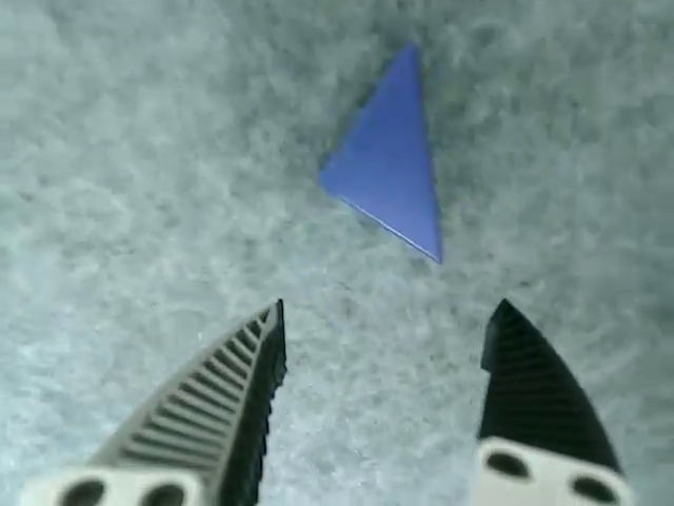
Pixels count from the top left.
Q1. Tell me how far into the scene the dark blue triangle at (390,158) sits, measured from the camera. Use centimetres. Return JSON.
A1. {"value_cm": 15.6}

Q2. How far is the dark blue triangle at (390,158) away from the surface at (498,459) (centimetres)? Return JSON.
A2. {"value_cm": 10.3}

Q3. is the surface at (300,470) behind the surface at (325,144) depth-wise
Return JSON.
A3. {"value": true}

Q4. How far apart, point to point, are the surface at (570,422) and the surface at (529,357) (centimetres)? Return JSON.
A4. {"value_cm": 2.0}

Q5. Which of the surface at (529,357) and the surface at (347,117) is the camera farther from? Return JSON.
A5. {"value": "surface at (347,117)"}

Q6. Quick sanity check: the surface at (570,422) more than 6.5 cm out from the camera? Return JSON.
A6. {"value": true}

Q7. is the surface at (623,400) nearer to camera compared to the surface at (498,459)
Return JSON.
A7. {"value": false}

